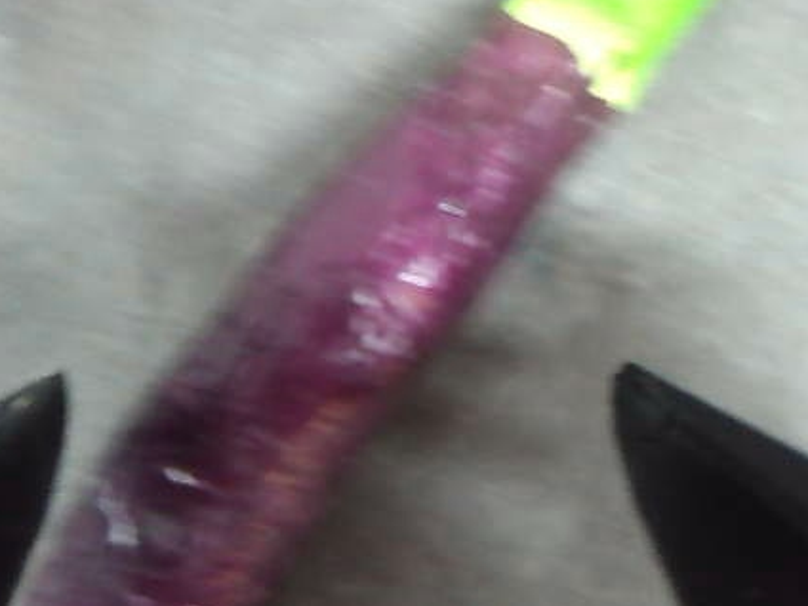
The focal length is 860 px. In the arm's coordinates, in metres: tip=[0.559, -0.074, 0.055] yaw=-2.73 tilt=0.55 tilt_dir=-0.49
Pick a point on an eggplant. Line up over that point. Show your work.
Eggplant: pixel (162, 568)
Where the gripper would land: (359, 389)
Gap right in the picture ≈ -0.030 m
Gap up in the picture ≈ -0.028 m
Picture right, in the arm's axes = (cos(yaw), sin(yaw)) = (cos(-2.73), sin(-2.73)) = (-0.916, -0.400)
Picture up, in the arm's axes = (-sin(yaw), cos(yaw)) = (0.400, -0.916)
Move = gap right · picture right + gap up · picture up = -0.030 · (-0.916, -0.400) + (-0.028) · (0.400, -0.916) = (0.016, 0.038) m
Goal = tip + move = (0.559, -0.074) + (0.016, 0.038) = (0.575, -0.036) m
Length of the move = √(0.016² + 0.038²) = 0.041 m
Lined up before moving (within 0.02 m)? 0.041 ≥ 0.02, so no
